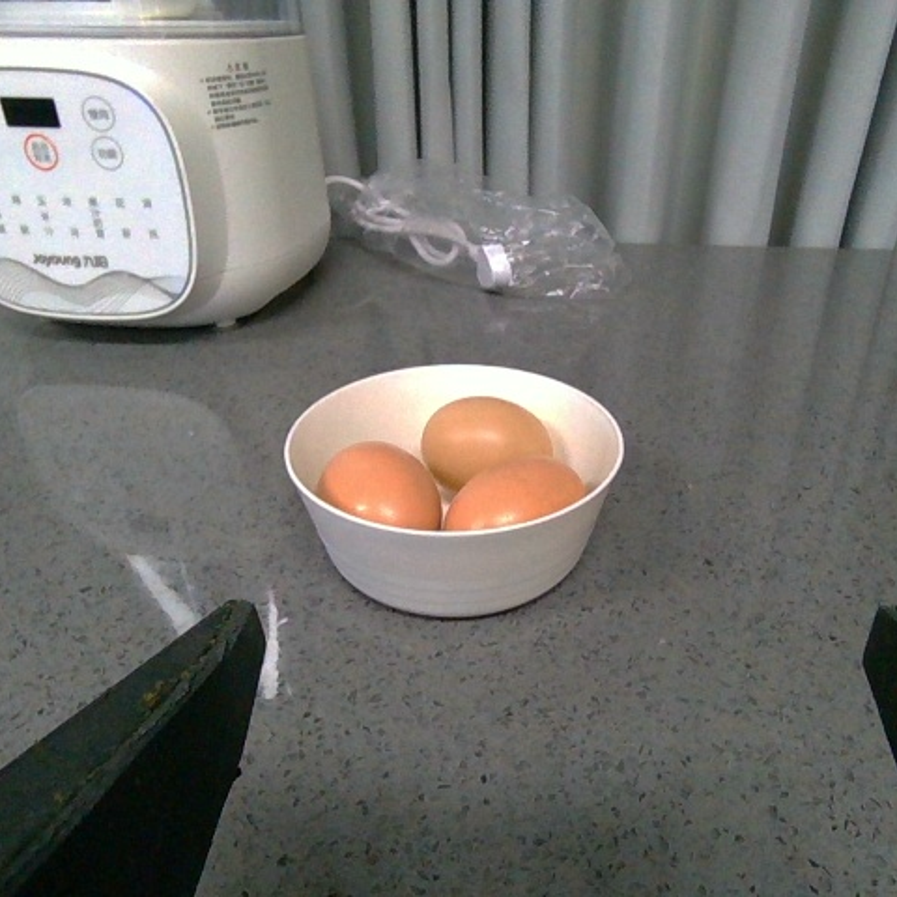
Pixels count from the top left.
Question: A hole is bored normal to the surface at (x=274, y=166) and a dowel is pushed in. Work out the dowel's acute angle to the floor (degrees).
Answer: 1 deg.

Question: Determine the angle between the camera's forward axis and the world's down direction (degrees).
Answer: 60 deg.

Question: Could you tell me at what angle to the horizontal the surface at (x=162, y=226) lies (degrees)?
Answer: 90 deg.

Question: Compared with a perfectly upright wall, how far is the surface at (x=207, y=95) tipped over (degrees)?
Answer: 5 deg.

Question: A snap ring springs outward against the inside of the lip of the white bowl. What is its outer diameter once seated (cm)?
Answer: 11 centimeters.

